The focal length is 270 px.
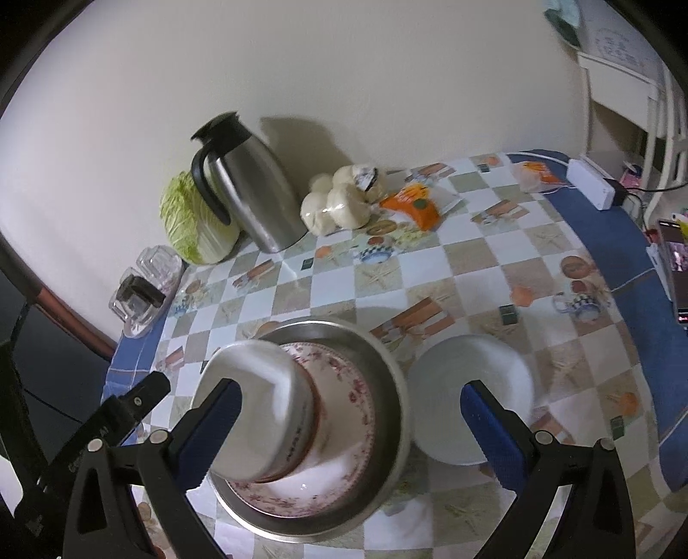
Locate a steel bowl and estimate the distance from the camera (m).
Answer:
[383,370], 0.232 m

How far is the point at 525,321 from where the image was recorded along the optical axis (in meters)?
0.256

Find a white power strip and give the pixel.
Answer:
[594,185]

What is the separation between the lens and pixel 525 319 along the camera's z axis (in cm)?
25.7

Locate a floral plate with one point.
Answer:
[344,387]

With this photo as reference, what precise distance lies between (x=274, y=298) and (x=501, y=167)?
503 mm

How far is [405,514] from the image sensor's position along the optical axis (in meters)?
0.190

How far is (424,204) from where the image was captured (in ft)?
1.222

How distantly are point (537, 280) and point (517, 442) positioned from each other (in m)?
0.294

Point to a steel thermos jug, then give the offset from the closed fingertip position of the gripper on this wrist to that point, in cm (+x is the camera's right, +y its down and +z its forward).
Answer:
(245, 189), offset (-17.6, -23.0, 26.7)

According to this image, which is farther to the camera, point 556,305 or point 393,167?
point 393,167

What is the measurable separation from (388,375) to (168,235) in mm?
509

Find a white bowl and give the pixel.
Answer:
(262, 413)

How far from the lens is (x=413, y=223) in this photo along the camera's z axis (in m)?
0.408

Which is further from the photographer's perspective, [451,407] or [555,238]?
[555,238]

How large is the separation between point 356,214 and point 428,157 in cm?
23.5

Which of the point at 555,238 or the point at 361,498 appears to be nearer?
the point at 361,498

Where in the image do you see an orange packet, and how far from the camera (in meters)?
(417,202), 0.376 meters

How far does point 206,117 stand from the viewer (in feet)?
1.249

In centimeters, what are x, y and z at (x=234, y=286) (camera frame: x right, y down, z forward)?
(-22.0, -3.2, 47.5)

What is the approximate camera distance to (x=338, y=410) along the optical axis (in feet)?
0.806

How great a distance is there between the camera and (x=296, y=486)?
8.09 inches

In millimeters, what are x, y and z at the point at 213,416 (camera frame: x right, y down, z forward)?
(-51, 43, 84)
